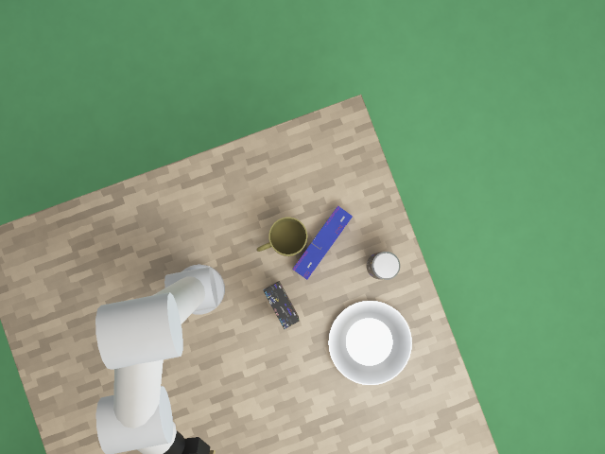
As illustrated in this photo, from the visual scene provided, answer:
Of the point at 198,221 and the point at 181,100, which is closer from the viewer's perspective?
the point at 198,221

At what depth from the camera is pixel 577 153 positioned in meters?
2.622

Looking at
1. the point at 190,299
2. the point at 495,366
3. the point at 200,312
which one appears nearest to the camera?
the point at 190,299

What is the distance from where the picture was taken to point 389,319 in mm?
1628

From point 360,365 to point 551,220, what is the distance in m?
1.340

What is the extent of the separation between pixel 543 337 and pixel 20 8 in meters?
2.432

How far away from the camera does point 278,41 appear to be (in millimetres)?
2629

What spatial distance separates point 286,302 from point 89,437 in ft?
2.007

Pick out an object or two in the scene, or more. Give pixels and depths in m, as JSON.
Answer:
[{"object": "box", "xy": [322, 242], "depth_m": 1.611}]

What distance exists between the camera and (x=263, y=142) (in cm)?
166.2

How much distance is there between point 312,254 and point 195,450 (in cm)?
60.4

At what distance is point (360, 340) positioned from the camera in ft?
5.351

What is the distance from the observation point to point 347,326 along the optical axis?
162.9 centimetres

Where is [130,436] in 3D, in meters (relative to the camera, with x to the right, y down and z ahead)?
(-0.269, 0.329, 1.035)

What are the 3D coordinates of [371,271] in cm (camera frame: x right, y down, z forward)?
(16.4, 10.6, 155.6)

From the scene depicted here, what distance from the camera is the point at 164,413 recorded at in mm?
1072

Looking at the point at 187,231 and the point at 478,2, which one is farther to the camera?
the point at 478,2

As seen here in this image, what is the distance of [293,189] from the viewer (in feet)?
5.433
